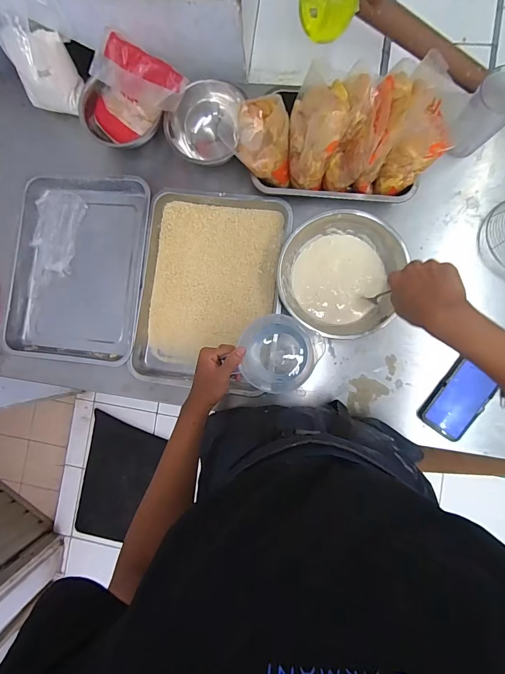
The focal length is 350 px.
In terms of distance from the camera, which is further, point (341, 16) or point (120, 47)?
point (120, 47)

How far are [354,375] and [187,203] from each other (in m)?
0.489

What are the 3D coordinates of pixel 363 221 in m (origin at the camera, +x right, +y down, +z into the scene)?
(0.210, -0.222, 0.675)

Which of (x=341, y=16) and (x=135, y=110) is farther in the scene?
(x=135, y=110)

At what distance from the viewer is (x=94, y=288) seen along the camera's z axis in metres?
0.762

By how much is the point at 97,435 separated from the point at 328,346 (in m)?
1.336

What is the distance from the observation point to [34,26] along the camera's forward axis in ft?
2.105

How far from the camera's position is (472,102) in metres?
0.594

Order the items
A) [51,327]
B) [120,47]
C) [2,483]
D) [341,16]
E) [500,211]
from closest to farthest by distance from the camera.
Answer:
[341,16], [120,47], [500,211], [51,327], [2,483]

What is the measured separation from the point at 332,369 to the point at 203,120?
569mm

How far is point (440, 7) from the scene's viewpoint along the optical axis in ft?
3.094

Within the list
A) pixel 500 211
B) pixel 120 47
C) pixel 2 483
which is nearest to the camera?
pixel 120 47

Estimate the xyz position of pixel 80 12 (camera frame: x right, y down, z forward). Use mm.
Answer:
(-315, -594, 612)

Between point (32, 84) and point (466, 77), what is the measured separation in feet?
2.867

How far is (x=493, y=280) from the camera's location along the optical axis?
703 mm

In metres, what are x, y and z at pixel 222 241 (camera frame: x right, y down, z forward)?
(-0.063, -0.199, 0.722)

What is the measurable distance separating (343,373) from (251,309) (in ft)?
0.736

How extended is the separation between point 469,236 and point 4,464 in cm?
208.2

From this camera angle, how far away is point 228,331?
0.725 metres

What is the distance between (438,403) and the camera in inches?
27.25

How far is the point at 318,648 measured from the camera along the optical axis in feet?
1.153

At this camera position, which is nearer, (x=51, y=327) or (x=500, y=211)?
(x=500, y=211)

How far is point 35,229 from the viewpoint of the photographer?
744 millimetres
